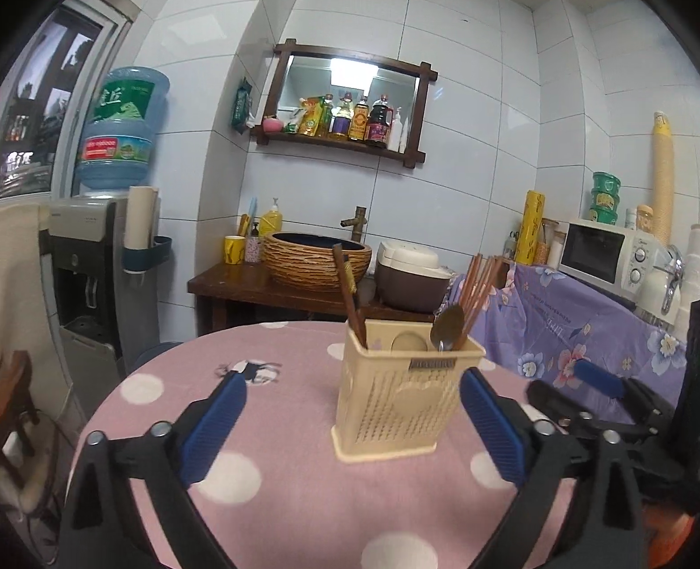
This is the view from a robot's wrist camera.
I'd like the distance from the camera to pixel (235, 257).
102.9 cm
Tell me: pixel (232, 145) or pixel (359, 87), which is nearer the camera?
pixel (232, 145)
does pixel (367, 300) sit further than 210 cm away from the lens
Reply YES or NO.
NO
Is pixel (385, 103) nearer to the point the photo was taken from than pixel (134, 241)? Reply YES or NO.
NO
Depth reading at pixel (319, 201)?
117.2 cm
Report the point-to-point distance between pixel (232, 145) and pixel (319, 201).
45.7 cm
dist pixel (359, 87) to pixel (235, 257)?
95.8 cm
